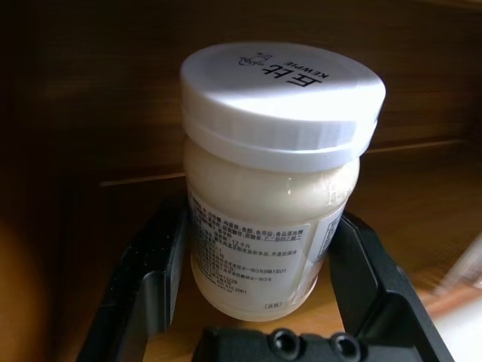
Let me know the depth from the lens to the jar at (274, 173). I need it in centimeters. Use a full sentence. Looking through the camera, the jar at (274, 173) is about 6.4 centimeters away.
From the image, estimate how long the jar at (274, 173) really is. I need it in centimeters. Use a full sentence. The estimate for the length of the jar at (274, 173) is 8.8 centimeters.
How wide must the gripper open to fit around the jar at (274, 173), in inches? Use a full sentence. A grasp on the jar at (274, 173) requires a jaw opening of about 1.7 inches.
